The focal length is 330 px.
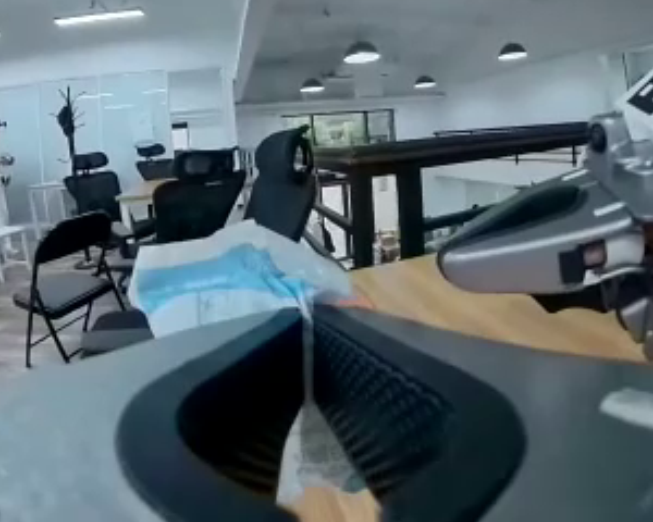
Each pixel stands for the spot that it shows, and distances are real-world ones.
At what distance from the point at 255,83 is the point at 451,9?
159.68 inches

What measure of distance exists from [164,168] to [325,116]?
3.655 metres

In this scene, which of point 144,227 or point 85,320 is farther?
point 144,227

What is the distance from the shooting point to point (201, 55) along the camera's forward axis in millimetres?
4304

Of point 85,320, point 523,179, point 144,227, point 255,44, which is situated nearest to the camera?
point 85,320

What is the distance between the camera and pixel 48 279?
151.3 cm

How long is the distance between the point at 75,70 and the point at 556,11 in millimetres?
8779

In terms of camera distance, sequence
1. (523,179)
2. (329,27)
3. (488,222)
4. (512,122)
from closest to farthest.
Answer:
(488,222) < (329,27) < (512,122) < (523,179)

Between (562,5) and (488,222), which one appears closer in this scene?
(488,222)

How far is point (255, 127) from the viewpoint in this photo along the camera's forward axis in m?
5.498

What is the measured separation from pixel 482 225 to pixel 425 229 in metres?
0.794

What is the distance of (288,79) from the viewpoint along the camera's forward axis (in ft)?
17.830

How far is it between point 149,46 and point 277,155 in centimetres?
497.9

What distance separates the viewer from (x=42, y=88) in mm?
3490

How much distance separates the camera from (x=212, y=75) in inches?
179.16

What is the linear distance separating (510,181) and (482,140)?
7193mm

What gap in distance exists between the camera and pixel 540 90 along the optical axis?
5371mm

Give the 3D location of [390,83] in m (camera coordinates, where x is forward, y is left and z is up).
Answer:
(5.839, -1.361, 3.449)

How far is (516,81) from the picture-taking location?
5.620 meters

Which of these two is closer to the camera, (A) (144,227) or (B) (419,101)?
(A) (144,227)

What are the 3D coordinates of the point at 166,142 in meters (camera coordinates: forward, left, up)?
(4.535, 2.521, 1.746)

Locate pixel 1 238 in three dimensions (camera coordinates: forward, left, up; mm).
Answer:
(2271, 2947, -29)

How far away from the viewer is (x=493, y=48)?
541.2 cm
